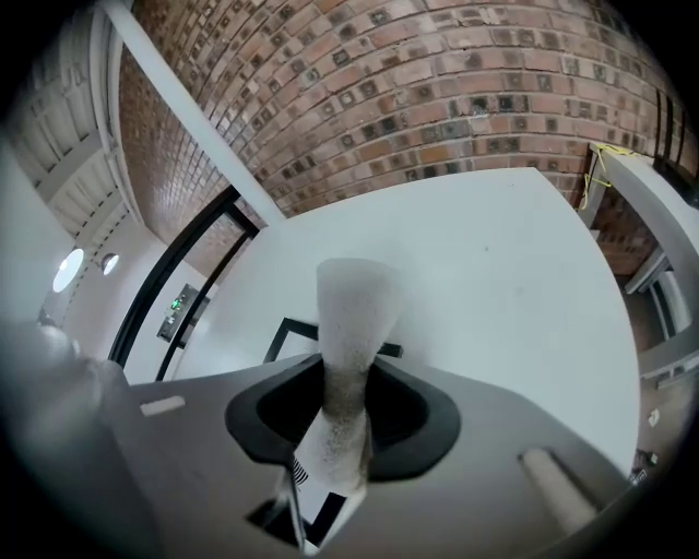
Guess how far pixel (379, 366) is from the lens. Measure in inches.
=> 3.2 inches
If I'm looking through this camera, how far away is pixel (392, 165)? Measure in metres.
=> 0.526 metres
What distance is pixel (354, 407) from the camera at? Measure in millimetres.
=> 89 millimetres
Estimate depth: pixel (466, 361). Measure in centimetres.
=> 11.3 centimetres
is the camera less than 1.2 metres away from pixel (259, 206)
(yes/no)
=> Yes
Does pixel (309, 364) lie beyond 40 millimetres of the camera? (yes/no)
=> Yes
